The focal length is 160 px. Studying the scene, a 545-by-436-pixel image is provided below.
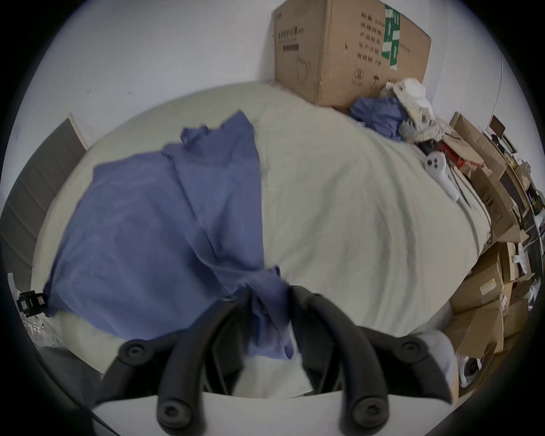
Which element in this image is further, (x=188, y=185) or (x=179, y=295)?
(x=188, y=185)

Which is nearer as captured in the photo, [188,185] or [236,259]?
[236,259]

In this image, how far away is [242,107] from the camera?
16.59 inches

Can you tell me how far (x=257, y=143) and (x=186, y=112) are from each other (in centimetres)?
38.9

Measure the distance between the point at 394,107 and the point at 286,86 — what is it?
1.773 ft

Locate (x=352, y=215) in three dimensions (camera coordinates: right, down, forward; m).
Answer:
(0.106, -0.004, 0.199)

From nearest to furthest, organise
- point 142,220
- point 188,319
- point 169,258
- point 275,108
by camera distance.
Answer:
point 188,319, point 169,258, point 142,220, point 275,108

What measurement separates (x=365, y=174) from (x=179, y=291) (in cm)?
34.0

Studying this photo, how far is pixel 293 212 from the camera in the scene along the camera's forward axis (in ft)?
0.665

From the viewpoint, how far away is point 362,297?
0.142m

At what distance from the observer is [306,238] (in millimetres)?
183

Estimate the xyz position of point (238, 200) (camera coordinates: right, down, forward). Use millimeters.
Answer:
(-53, -28, 244)

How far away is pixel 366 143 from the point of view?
30.5 centimetres

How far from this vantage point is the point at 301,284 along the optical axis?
0.507 ft

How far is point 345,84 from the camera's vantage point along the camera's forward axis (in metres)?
0.379

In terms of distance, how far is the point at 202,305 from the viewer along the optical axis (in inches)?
6.85

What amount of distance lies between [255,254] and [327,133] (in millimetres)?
303

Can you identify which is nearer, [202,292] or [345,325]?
[345,325]

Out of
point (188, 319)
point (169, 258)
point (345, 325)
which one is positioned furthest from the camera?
point (169, 258)

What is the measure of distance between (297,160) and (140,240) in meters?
0.303

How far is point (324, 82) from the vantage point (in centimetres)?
37.7

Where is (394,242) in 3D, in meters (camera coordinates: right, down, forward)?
(0.162, 0.032, 0.174)

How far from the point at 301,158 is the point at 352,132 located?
19.7cm
